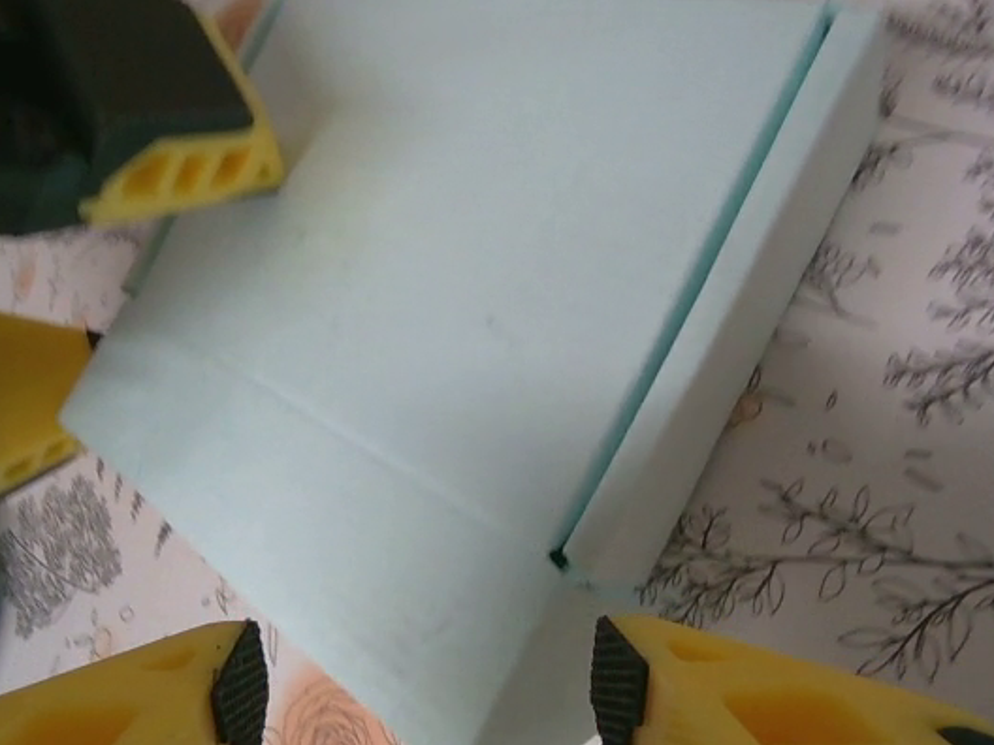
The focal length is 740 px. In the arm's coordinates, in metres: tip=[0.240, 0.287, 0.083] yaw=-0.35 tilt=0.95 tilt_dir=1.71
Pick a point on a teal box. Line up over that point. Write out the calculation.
Teal box: pixel (426, 382)
Spot straight below the gripper: (528, 650)
Offset right in the picture ~ -0.016 m
Offset up in the picture ~ 0.046 m
Picture right, in the arm's axes = (cos(yaw), sin(yaw)) = (cos(-0.35), sin(-0.35)) = (0.939, -0.343)
Picture up, in the arm's axes = (-sin(yaw), cos(yaw)) = (0.343, 0.939)
Move = offset right * picture right + offset up * picture up = -0.016 * (0.939, -0.343) + 0.046 * (0.343, 0.939) = (0.001, 0.049) m
Goal = tip + move = (0.240, 0.287) + (0.001, 0.049) = (0.241, 0.336) m
Distance to move = sqrt(0.001**2 + 0.049**2) = 0.049 m
Lined up to begin with (within 0.02 m)? 0.049 >= 0.02, so no
